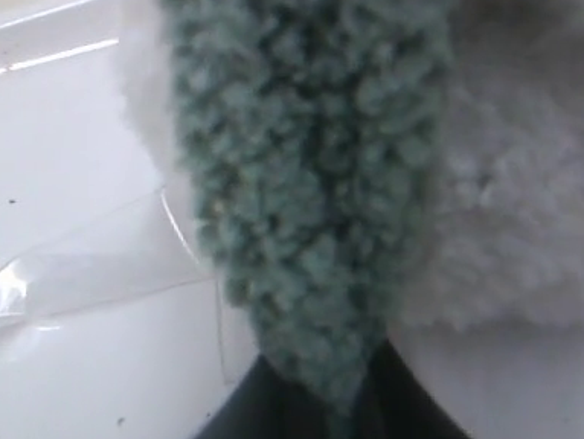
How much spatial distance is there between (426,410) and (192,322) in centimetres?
9.4

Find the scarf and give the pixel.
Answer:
(311, 108)

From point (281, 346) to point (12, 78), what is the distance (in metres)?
0.155

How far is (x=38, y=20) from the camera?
225 millimetres

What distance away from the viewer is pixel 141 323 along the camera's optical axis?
0.173 meters

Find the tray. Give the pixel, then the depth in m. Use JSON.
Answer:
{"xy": [22, 384], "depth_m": 0.169}

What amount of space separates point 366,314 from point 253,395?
18mm

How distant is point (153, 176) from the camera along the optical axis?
19.4 cm

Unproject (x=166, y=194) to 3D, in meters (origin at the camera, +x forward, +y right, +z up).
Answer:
(0.188, -0.031, 0.006)

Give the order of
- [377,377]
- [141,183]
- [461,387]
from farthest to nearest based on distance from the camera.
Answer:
1. [141,183]
2. [461,387]
3. [377,377]

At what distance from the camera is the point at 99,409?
0.163 meters

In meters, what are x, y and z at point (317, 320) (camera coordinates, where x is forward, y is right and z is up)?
(0.095, 0.003, -0.013)

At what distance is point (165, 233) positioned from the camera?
185 millimetres

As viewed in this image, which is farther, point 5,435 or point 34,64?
point 34,64

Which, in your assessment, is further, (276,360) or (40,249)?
(40,249)

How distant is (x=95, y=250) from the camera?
0.185 metres

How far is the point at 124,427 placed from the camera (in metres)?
0.161

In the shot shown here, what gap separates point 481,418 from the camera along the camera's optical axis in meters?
0.153
